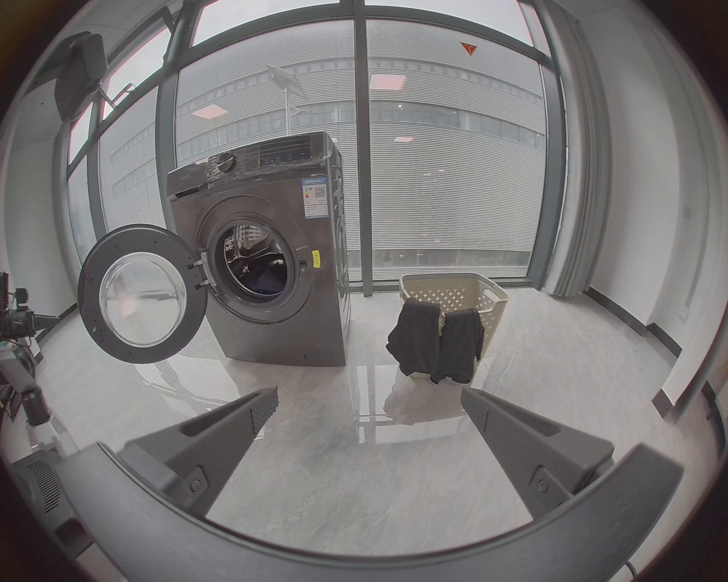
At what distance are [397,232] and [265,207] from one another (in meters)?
0.96

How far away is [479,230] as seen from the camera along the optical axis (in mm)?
1310

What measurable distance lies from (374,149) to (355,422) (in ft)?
4.55

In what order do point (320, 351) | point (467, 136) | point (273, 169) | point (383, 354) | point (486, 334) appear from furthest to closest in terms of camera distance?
1. point (467, 136)
2. point (383, 354)
3. point (320, 351)
4. point (486, 334)
5. point (273, 169)

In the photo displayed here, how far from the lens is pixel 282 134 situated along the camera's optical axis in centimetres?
96.3

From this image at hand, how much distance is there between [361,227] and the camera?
3.797 ft

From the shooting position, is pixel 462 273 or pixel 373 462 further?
pixel 462 273

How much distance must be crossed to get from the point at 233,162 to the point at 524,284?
2072 millimetres

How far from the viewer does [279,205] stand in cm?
50.3

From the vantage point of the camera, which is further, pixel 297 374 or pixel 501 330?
pixel 501 330

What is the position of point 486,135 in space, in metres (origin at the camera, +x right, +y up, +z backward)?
(0.829, 1.053, -0.981)

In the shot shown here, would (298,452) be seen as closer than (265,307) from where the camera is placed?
Yes

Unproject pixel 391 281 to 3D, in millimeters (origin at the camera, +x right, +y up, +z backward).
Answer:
(200, 67, -1447)

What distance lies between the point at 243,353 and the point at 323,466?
22.78 inches

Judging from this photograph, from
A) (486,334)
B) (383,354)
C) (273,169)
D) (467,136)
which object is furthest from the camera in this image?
(467,136)

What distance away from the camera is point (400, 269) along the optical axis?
1441 mm

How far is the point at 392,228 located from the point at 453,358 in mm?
956

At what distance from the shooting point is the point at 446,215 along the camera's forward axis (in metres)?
1.26

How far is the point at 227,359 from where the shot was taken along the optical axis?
2.669 feet

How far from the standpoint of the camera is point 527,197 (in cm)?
117.8

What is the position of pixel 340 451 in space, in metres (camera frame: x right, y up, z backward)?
(-0.071, -0.488, -0.491)

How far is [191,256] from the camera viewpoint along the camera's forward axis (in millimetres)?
524

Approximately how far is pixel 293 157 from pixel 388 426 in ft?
2.77
